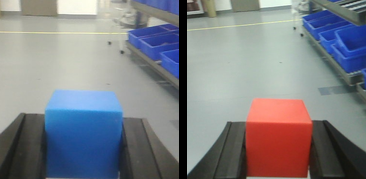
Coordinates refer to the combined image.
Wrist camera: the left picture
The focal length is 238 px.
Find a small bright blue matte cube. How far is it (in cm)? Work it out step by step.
Pixel: (83, 132)
Edge pixels: (45, 133), (121, 136)
Size in pixels = √((121 - 45)² + (136 - 133)²) = 76 px
Actual size ≈ 3.5 cm
Depth = focal length · actual size / size in pixels = 238 · 3.5 / 76 = 11.0 cm
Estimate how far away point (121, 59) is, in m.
3.089
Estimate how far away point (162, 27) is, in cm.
300.6
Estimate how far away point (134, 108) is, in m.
2.022
